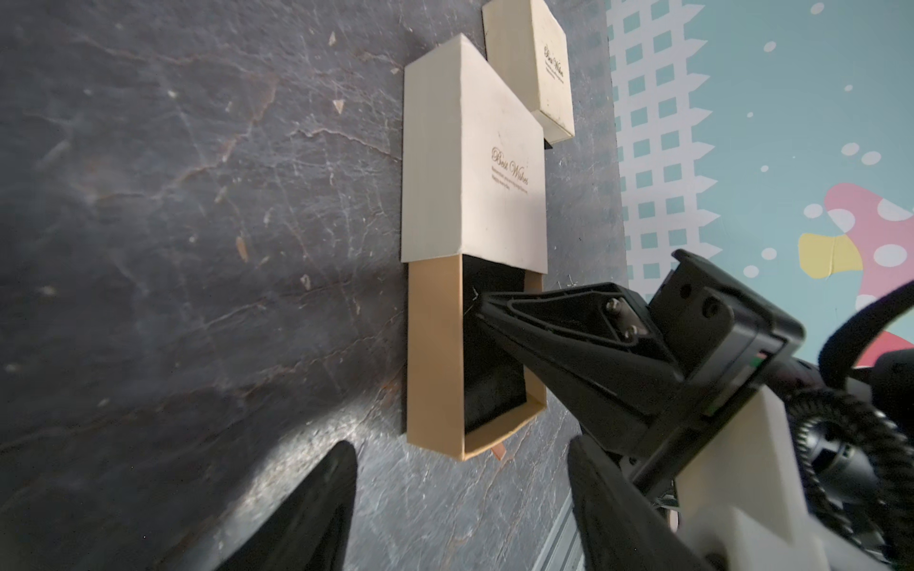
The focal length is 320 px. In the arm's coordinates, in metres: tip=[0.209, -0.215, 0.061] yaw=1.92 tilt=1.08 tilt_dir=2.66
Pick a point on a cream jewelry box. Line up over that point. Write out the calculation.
Cream jewelry box: pixel (469, 163)
Going straight down, the gripper lands at: (356, 429)
Offset right in the image ≈ 0.024 m
Offset up in the image ≈ 0.102 m
Image right, in the arm's axes = (cos(yaw), sin(yaw)) = (cos(1.92), sin(1.92)) = (-0.342, 0.940)
Image up, in the arm's axes = (-sin(yaw), cos(yaw)) = (-0.940, -0.342)
Move = offset right * image right + offset up * image up = 0.024 * (-0.342, 0.940) + 0.102 * (-0.940, -0.342) = (-0.104, -0.012) m
New position = tip + move = (0.209, -0.215) + (-0.104, -0.012) = (0.105, -0.227) m
Distance to move = sqrt((-0.104)^2 + (-0.012)^2) = 0.105 m
Lined up to begin with (within 0.02 m)? 0.105 >= 0.02, so no
